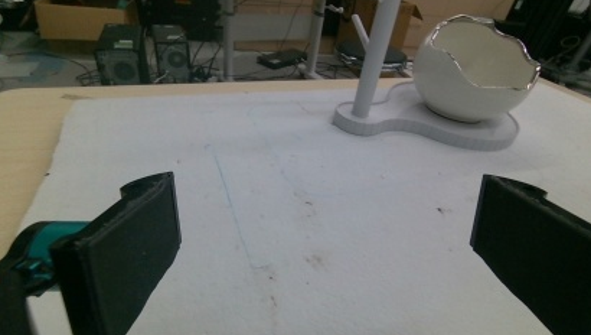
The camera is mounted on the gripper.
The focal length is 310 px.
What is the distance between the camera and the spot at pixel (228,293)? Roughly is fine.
19 cm.
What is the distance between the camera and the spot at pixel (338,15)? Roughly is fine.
249 cm.
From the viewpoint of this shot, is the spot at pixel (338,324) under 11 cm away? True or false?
False.
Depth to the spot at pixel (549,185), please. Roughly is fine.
32 cm.
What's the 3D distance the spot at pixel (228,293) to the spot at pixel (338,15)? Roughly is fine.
266 cm.
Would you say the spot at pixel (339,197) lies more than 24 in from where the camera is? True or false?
False.
